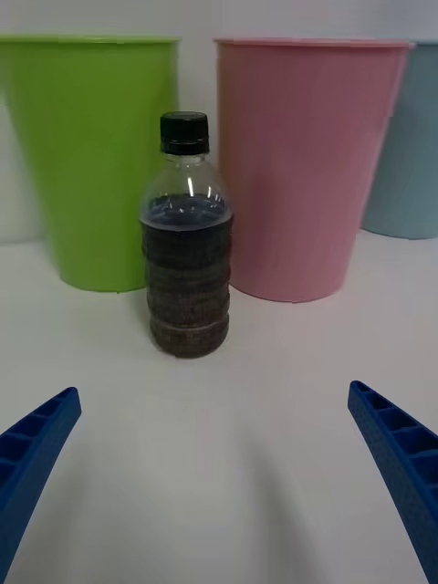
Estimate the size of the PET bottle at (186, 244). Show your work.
Physical size ≈ 18.4 cm
Endpoints: (186, 112), (186, 358)
Size in pixels = 358 - 112 = 246 px
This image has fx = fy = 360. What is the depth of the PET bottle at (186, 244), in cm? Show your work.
Depth = focal length × physical size / size in pixels = 360 × 18.4 / 246 = 26.9 cm
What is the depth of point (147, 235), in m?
0.249
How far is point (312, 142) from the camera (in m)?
0.276
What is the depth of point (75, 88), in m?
0.268
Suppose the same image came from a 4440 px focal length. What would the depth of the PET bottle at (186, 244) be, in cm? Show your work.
Depth = focal length × physical size / size in pixels = 4440 × 18.4 / 246 = 332.1 cm
